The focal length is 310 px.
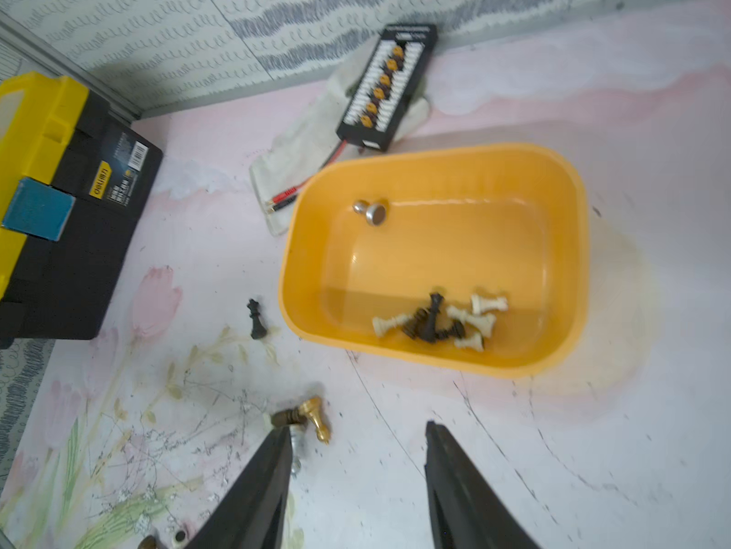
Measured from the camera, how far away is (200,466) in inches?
14.06

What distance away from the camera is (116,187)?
47.8 centimetres

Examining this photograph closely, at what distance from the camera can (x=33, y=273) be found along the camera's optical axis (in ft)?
1.302

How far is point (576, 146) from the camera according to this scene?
0.284 metres

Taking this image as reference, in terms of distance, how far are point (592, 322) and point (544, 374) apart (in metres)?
0.053

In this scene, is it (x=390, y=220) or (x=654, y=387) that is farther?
(x=390, y=220)

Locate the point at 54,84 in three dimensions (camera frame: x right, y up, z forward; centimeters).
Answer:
(-42.7, 24.3, 39.7)

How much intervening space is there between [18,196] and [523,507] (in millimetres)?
632

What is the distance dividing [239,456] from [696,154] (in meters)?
0.496

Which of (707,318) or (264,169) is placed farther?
(264,169)

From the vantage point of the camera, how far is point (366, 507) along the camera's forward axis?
0.280m

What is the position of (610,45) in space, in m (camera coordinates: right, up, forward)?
(0.231, 0.202, 0.294)

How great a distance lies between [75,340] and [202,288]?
30.2cm

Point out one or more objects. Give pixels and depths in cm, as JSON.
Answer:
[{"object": "yellow-orange storage box", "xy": [294, 285], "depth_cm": 30.6}]

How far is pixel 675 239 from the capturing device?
242 millimetres

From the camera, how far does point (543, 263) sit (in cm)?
26.8

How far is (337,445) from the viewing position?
0.303 metres
